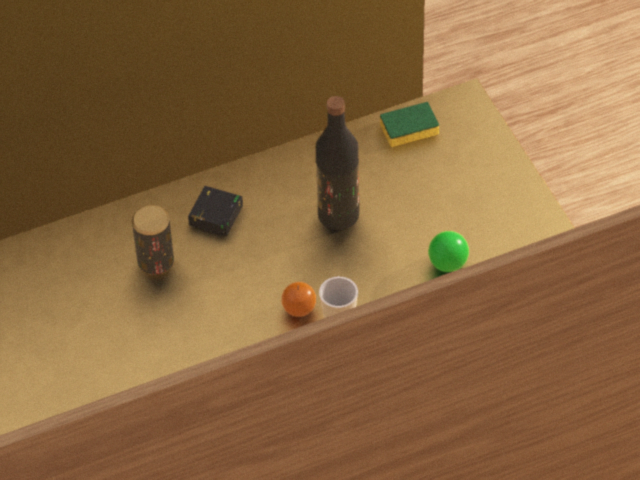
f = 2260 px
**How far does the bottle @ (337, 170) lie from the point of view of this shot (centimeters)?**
Approx. 395 centimeters.

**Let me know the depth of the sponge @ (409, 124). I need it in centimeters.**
Approx. 420 centimeters.

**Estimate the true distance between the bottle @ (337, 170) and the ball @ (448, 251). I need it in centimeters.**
Approx. 24 centimeters.

